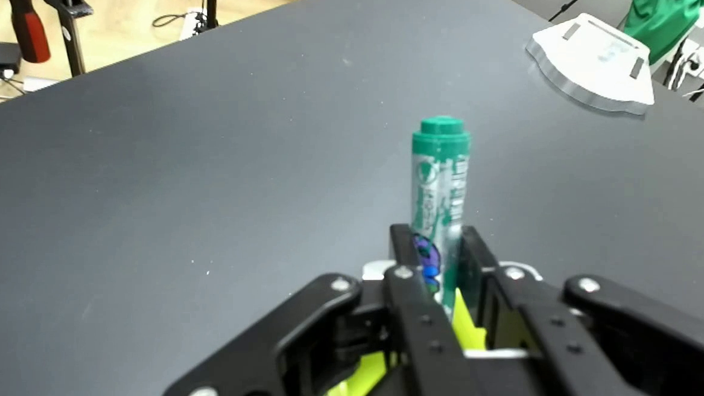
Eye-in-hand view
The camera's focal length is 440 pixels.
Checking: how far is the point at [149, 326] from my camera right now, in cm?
25.6 cm

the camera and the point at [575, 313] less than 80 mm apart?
no

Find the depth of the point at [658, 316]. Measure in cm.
10.6 cm

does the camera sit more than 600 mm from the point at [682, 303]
no

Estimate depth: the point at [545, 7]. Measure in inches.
80.4 in

